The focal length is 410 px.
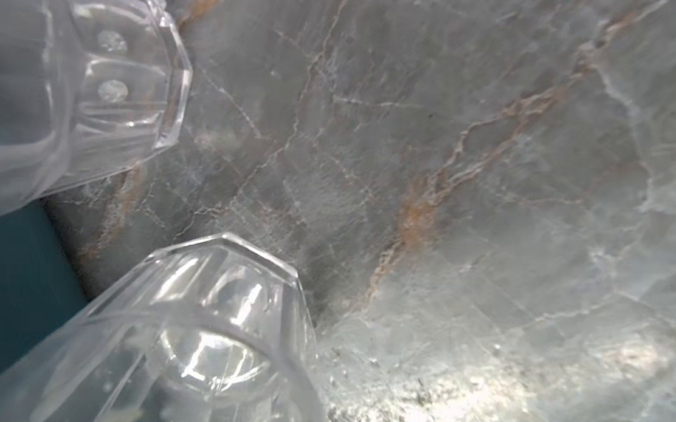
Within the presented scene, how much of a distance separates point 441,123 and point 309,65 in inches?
1.80

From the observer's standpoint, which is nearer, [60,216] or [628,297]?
[628,297]

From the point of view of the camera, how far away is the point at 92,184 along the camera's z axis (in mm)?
168

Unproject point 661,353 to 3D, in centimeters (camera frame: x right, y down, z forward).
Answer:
(9.3, 3.8, 12.0)

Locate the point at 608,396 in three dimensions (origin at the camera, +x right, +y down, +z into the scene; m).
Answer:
(0.082, 0.053, 0.126)

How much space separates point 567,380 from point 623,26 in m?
0.10

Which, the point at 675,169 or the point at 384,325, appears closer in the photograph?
the point at 675,169

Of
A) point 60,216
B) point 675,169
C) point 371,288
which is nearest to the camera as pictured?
point 675,169

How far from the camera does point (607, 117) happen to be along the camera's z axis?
0.11 meters

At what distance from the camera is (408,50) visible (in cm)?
12.4

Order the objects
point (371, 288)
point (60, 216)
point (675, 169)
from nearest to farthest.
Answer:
1. point (675, 169)
2. point (371, 288)
3. point (60, 216)

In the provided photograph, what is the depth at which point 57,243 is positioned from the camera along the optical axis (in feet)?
0.56

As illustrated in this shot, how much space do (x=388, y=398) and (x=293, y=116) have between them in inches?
3.93

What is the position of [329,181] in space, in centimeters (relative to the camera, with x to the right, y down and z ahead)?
(-0.3, -0.9, 13.9)

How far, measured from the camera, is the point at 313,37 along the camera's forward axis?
131 millimetres

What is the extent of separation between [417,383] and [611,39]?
113mm

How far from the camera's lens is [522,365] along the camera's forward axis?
0.432 ft

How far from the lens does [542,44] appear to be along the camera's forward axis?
113mm

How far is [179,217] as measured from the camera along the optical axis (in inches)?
6.27

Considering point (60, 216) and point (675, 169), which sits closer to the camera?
point (675, 169)

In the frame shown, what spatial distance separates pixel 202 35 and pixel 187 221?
0.210 ft

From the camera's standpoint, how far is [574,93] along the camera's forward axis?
11.4 cm
